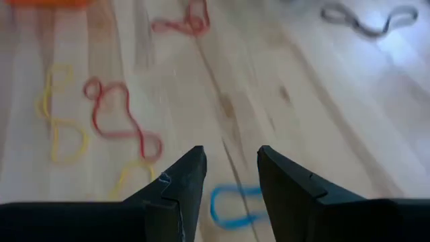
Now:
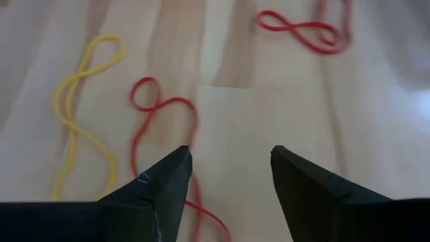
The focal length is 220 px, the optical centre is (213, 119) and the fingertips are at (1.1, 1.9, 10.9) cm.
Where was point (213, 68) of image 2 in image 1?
[131, 61]
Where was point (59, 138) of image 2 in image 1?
[45, 128]
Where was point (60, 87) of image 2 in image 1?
[37, 99]
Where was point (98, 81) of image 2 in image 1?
[60, 90]
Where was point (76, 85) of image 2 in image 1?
[47, 96]
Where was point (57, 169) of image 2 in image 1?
[49, 146]
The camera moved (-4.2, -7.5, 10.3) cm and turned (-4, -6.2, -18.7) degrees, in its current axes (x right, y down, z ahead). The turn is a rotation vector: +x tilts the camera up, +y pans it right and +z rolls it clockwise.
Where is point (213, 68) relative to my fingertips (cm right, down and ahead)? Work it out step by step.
Match in image 1: (131, 61)
Lens distortion: small
Without the rotation = (131, 61) rotated by (4, 6.2, 18.7) degrees = (180, 27)
Shift in y = 27 - 68 = -41 px
Pixels from centre = 27 - 119 = -92 px
Depth = (focal length * move down - pixels from centre * move ahead) / shift = (220 * (-7.5) - (-92) * 10.3) / (-41) = (-1650 - (-947.6)) / (-41) = -702.4 / (-41) = 17.1 cm
Right of the camera = (x - centre x) * depth / focal length = (213 - 213) * 17.1 / 220 = 0.0 cm
Down from the camera = (y - centre y) * depth / focal length = (68 - 119) * 17.1 / 220 = -4.0 cm
From the fingertips = (right, down, depth) - fingertips = (0.0, -4.0, 17.1) - (1.1, 1.9, 10.9) = (-1.1, -5.9, 6.2) cm
Between the fingers? no
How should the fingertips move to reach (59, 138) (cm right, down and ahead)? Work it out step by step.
Match in image 1: (45, 128)
Lens distortion: small
Without the rotation = (45, 128) rotated by (4, 6.2, 18.7) degrees = (86, 66)
Shift in y = 66 - 138 = -72 px
Pixels from centre = 66 - 119 = -53 px
Depth = (focal length * move down - pixels from centre * move ahead) / shift = (220 * (-7.5) - (-53) * 10.3) / (-72) = (-1650 - (-545.9)) / (-72) = -1104.1 / (-72) = 15.3 cm
Right of the camera: about -10.9 cm
Down from the camera: about 1.4 cm
From the fingertips = (right, down, depth) - fingertips = (-10.9, 1.4, 15.3) - (1.1, 1.9, 10.9) = (-12.0, -0.5, 4.4) cm
Between the fingers? no
